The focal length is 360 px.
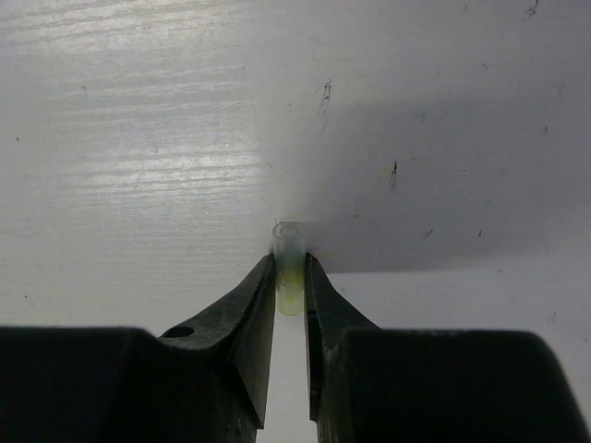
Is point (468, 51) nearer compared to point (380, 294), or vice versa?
point (468, 51)

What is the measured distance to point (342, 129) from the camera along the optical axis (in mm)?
119

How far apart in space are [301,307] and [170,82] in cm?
10.2

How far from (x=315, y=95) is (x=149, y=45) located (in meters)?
0.05

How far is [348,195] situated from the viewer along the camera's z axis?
13.1cm

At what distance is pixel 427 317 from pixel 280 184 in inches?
3.50

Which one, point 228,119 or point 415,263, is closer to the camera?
point 228,119

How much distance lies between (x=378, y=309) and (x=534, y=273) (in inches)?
2.51

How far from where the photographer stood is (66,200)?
0.453 feet

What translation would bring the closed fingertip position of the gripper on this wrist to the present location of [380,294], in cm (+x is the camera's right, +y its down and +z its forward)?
(3.8, 1.3, 0.4)

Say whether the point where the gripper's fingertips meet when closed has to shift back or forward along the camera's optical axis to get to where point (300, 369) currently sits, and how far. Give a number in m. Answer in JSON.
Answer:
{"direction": "forward", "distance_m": 0.031}

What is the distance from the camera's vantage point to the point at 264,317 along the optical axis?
0.343 ft

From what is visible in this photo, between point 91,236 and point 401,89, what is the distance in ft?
0.42

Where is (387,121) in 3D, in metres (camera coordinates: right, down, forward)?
(0.027, -0.032, 0.117)

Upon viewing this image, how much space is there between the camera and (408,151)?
0.399 feet

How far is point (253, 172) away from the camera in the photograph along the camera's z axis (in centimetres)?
12.8

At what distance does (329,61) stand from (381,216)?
5.7 centimetres

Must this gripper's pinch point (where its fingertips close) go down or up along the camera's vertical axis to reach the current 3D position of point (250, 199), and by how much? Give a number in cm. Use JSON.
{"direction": "up", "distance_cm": 2.6}

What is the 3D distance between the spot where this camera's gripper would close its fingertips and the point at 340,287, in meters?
0.02

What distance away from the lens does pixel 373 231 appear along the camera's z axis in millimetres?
138

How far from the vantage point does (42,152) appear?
0.421 ft

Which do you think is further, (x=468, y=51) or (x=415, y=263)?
(x=415, y=263)

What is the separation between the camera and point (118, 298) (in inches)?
6.41

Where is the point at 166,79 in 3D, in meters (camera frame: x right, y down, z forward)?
(-0.043, -0.044, 0.114)

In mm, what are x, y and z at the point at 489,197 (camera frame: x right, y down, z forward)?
(67, -8, 129)
